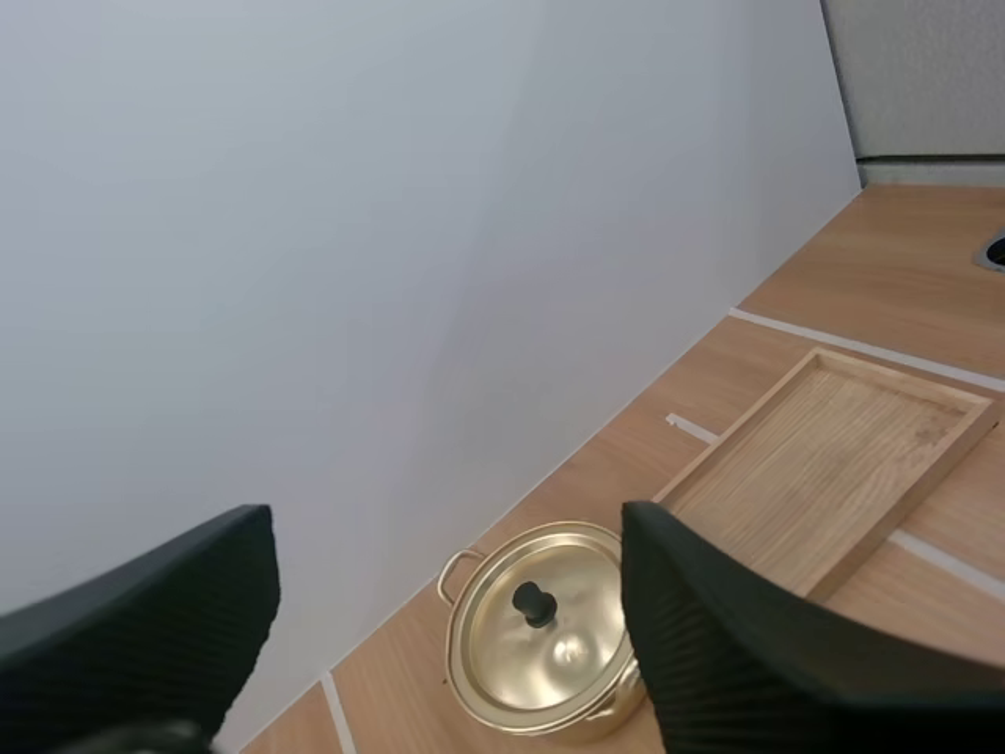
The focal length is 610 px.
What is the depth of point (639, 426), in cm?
67.1
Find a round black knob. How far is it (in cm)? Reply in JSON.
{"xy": [536, 603], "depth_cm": 44.6}
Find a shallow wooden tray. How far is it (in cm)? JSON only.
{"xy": [822, 470], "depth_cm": 50.8}
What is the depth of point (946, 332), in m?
0.556
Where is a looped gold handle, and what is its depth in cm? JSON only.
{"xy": [465, 553], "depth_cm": 65.0}
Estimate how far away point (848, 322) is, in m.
0.626
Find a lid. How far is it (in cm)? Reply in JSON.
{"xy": [539, 647], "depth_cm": 44.2}
